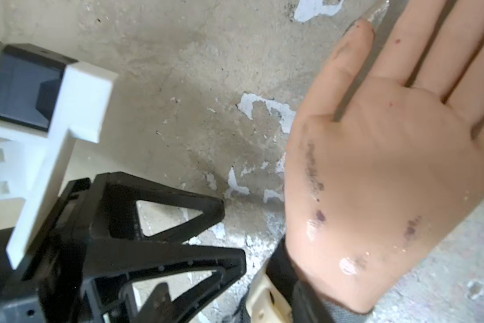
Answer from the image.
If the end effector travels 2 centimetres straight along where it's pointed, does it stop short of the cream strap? Yes.
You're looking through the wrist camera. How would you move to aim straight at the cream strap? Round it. Right: 2 centimetres, then down: 5 centimetres.
